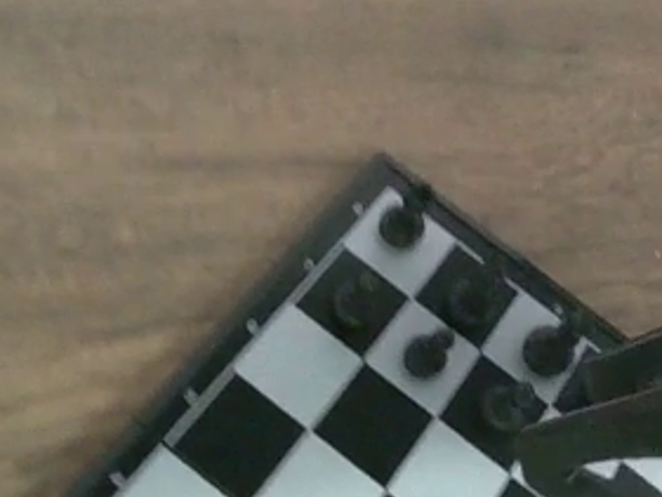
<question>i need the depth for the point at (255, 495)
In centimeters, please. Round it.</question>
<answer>29cm</answer>
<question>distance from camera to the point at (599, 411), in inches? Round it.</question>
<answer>8in</answer>
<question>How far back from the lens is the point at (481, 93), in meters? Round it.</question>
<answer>0.41m</answer>
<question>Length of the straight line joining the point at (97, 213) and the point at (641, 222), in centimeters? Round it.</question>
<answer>23cm</answer>
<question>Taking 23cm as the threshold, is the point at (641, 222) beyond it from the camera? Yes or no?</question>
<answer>yes</answer>
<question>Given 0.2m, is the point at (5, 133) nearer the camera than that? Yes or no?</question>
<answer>no</answer>
